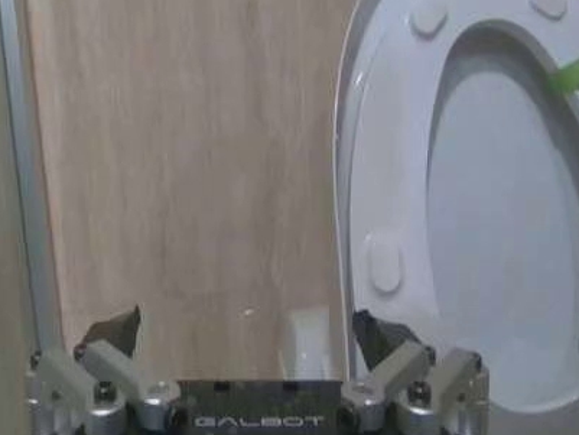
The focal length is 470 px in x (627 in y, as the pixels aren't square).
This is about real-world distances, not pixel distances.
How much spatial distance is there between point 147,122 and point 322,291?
364 millimetres

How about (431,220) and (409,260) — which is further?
(431,220)

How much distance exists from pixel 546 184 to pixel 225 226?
45.2 centimetres

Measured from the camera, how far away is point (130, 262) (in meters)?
0.764

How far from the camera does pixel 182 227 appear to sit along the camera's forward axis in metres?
0.769

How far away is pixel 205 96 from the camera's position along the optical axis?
747 mm

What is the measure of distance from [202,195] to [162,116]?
0.388 feet

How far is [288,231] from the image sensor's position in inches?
31.55

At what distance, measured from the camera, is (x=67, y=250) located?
748 millimetres

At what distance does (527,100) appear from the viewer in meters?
0.556

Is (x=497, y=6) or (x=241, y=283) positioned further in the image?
(x=241, y=283)

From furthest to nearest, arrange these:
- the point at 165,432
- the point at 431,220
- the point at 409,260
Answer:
the point at 431,220, the point at 409,260, the point at 165,432

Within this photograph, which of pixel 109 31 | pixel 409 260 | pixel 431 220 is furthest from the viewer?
pixel 109 31

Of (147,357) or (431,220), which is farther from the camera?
(147,357)

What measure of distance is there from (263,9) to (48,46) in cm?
34.8

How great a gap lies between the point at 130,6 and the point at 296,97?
290 millimetres

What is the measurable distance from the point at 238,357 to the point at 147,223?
23.1cm

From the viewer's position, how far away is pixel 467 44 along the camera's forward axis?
1.751 feet

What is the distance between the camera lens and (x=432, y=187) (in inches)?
21.34

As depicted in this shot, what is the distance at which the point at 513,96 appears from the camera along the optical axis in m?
0.555

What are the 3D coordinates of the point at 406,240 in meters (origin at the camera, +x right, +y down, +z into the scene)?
(0.111, 0.016, 0.477)

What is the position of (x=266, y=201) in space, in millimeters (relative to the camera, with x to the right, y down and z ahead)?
(-42, -20, 788)

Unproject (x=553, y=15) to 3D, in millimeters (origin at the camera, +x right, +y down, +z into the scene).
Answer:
(276, -161, 521)
